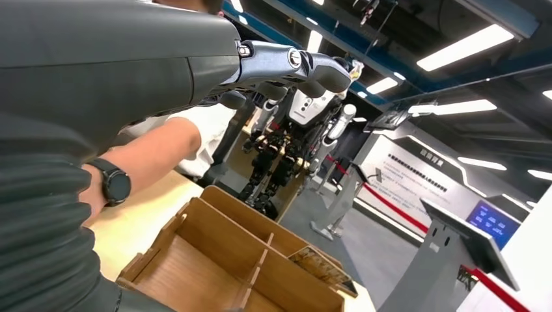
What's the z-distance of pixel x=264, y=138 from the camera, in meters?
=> Looks like 2.158 meters.
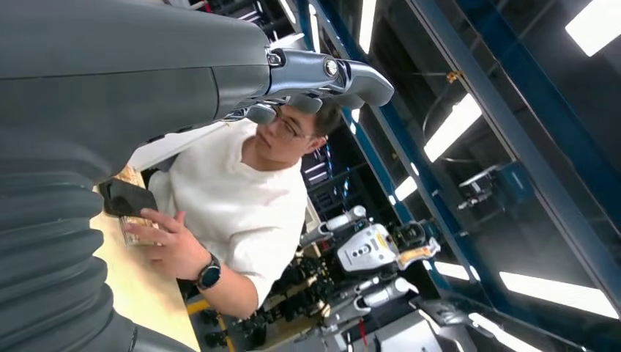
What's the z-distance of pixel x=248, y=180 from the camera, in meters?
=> Looks like 0.858 meters.
